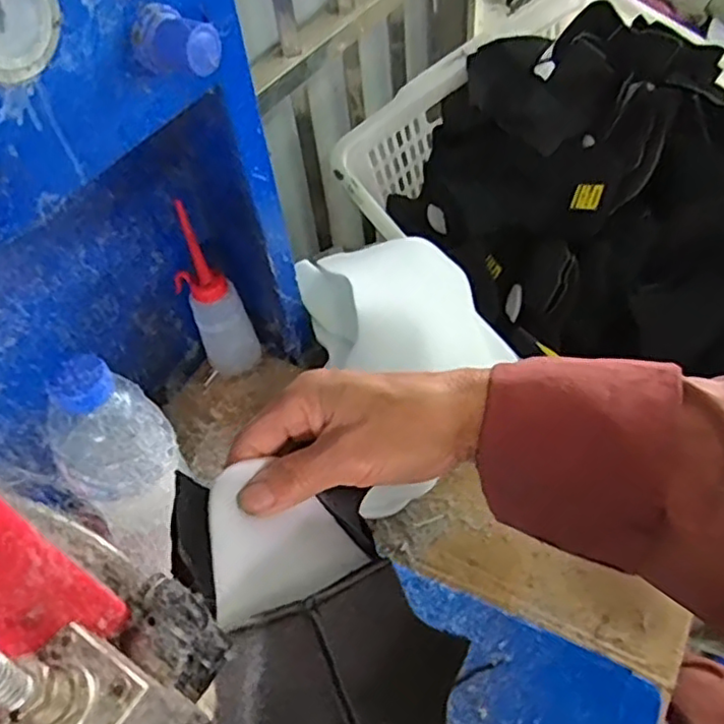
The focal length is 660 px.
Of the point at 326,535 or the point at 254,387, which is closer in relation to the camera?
the point at 326,535

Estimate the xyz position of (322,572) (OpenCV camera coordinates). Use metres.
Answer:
(-0.020, 0.107, 0.335)

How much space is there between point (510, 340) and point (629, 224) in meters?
0.192

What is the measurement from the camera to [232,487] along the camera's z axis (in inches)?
13.06

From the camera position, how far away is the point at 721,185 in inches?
25.44

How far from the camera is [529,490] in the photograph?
1.124 feet

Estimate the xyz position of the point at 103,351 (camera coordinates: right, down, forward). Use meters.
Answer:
(-0.229, -0.009, 0.584)

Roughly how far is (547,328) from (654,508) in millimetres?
423

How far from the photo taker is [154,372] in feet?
2.091

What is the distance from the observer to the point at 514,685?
1.527 feet

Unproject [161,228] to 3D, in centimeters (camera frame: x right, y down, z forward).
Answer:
(-17.8, -11.9, 58.6)

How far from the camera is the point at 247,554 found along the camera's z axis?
1.070 ft

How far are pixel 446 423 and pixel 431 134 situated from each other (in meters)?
0.582

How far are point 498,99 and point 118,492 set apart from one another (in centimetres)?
58.8

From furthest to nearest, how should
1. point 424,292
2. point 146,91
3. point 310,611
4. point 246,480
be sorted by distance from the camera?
point 424,292 > point 146,91 > point 246,480 > point 310,611

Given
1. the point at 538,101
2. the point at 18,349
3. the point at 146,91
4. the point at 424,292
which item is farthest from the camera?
the point at 538,101

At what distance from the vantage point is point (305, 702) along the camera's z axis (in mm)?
296

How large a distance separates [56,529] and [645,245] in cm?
62.8

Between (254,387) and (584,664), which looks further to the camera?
(254,387)

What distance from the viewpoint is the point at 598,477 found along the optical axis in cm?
32.1

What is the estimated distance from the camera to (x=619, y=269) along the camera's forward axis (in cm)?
70.3

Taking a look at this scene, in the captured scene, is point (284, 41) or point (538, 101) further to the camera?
point (538, 101)

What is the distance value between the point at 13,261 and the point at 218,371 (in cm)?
22.4
